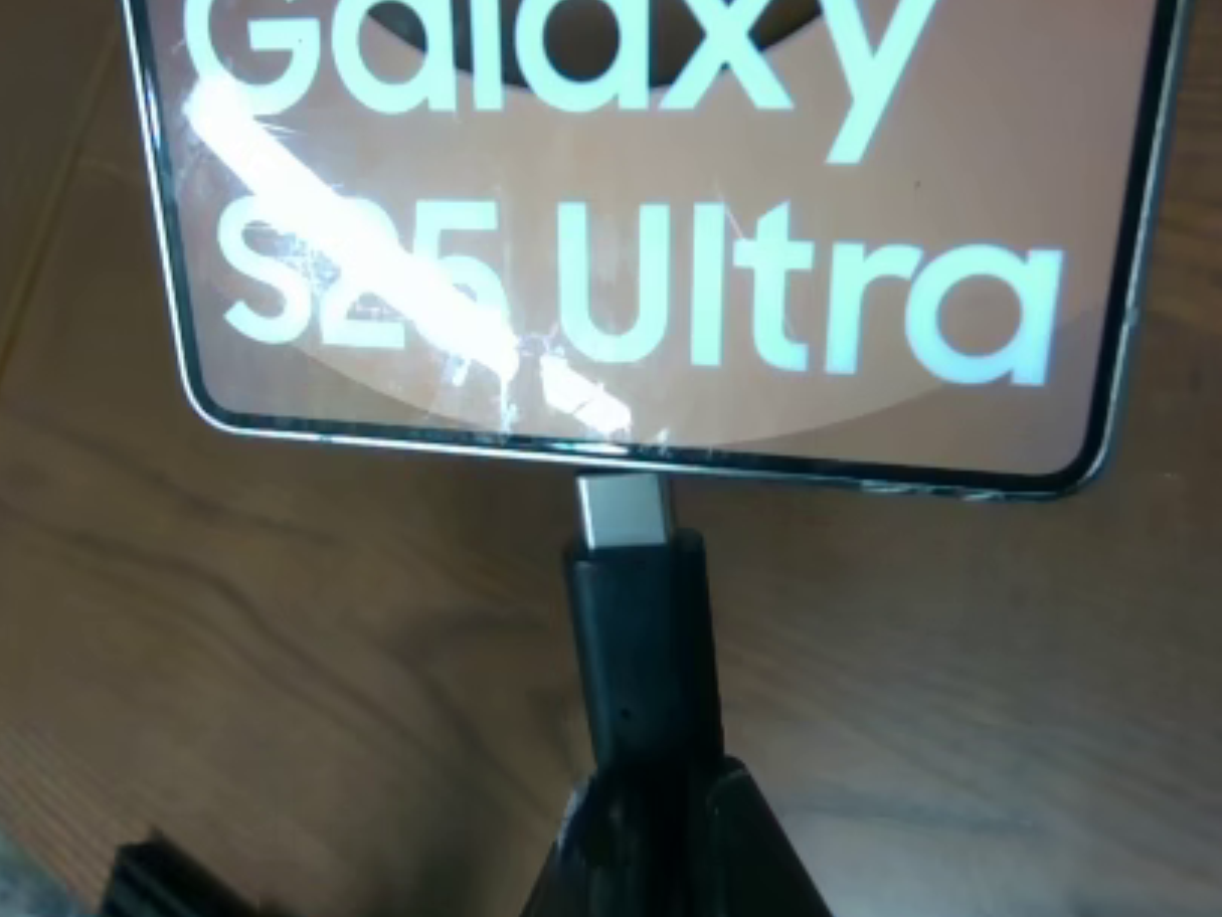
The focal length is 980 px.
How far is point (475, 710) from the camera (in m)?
0.47
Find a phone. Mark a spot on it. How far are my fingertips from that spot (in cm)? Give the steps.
Where the fingertips would meet: at (634, 847), depth ~ 9.5 cm
Phone: at (623, 206), depth ~ 7.9 cm
Forward = object depth - fingertip depth = 7.9 - 9.5 = -1.6 cm
Right of the fingertips ~ -0.1 cm
Down from the fingertips ~ -5.7 cm
Straight-line distance = sqrt(forward**2 + right**2 + down**2) = sqrt((-1.6)**2 + (-0.1)**2 + (-5.7)**2) = 5.9 cm
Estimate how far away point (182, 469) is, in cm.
62.1
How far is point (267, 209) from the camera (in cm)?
8.5
